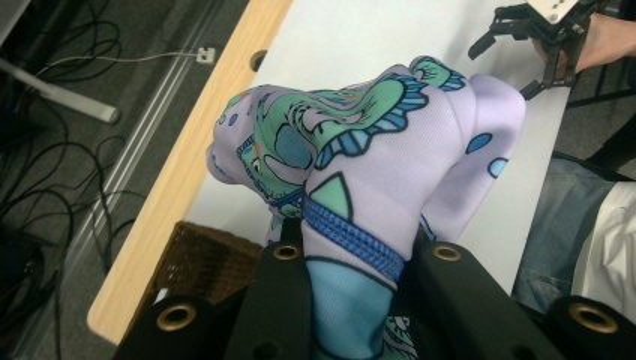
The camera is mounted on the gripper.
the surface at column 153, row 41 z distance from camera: 57 inches
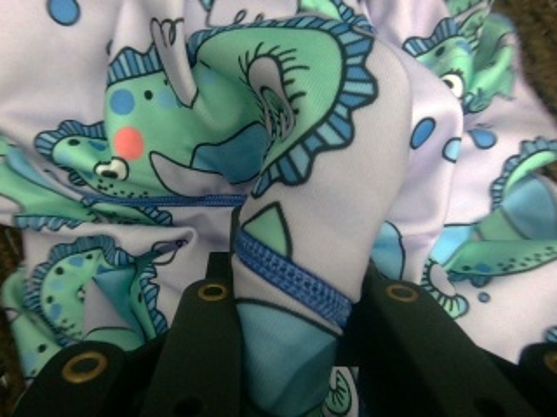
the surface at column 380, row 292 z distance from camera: 3 inches
